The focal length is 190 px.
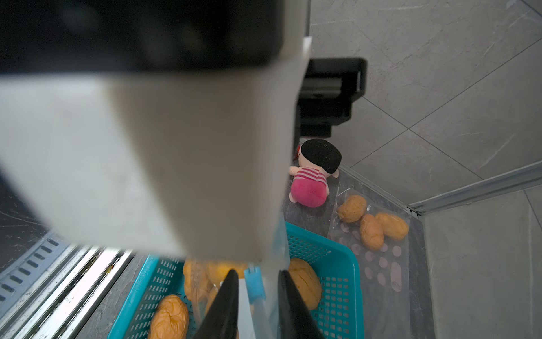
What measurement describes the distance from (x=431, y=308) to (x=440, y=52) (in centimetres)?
58.6

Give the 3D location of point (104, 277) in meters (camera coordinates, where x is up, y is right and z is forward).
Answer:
(-0.167, -0.261, 0.316)

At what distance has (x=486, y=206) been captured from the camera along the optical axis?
1.758 ft

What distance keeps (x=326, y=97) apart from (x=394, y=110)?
0.536 metres

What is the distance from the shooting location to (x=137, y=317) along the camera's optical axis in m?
0.244

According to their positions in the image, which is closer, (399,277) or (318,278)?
(318,278)

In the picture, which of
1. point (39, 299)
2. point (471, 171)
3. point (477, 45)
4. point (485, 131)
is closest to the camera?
point (39, 299)

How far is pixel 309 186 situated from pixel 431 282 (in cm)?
47.0

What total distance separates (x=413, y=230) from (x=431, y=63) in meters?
0.459

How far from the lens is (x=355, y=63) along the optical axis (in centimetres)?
8.5

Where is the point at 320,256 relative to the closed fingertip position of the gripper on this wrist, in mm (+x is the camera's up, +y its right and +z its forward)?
(-117, 122, 298)

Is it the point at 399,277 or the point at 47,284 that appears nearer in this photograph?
the point at 47,284

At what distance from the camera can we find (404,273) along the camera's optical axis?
0.501m

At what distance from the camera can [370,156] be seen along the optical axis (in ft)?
2.081

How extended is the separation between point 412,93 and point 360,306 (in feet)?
1.528

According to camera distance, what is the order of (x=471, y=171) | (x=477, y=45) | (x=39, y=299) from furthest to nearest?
(x=471, y=171) → (x=477, y=45) → (x=39, y=299)

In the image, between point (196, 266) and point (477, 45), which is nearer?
point (196, 266)

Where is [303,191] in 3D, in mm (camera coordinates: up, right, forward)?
(-49, 105, 469)

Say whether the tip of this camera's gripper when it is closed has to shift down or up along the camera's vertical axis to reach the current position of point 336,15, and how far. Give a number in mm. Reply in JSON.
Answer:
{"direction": "up", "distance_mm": 372}

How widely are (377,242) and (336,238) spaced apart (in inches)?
3.85

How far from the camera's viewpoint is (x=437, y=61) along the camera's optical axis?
1.343 ft

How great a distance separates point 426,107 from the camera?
0.477 meters

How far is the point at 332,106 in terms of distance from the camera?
0.341 feet

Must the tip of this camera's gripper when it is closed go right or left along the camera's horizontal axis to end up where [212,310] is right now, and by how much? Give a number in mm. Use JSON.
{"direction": "left", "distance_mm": 19}

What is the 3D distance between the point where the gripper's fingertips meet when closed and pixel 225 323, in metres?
0.034

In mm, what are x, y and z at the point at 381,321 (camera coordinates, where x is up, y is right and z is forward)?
(-326, 277, 435)

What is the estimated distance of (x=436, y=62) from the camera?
412 mm
